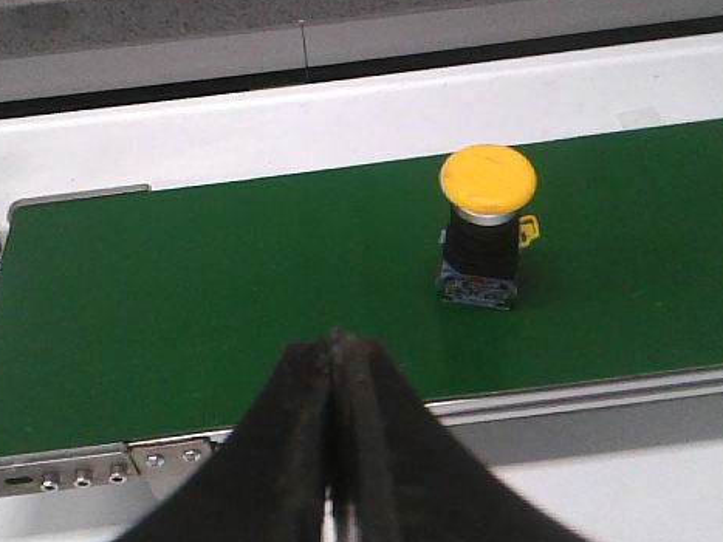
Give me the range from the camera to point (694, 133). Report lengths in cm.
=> 42.1 cm
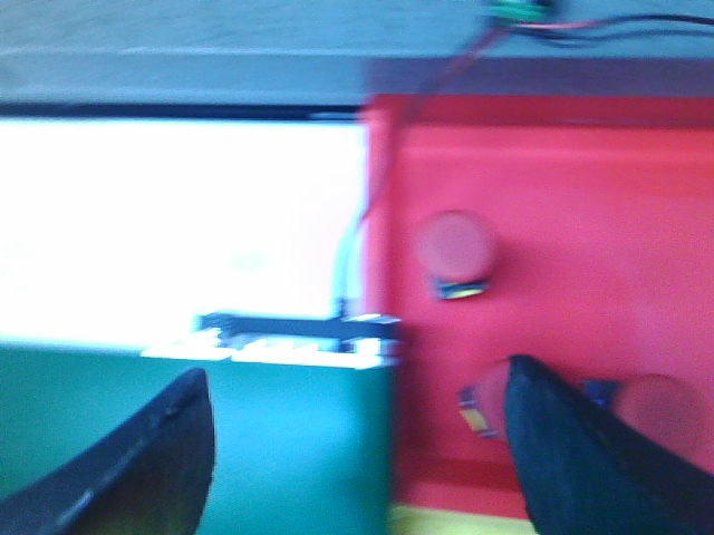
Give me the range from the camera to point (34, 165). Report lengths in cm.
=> 39.7 cm
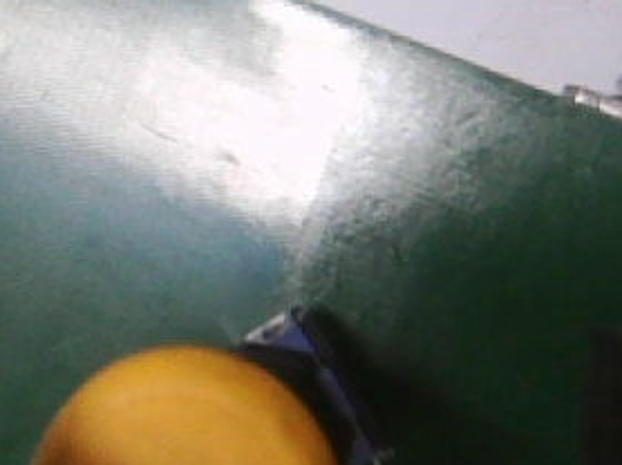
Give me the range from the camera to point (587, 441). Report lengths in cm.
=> 11.9 cm
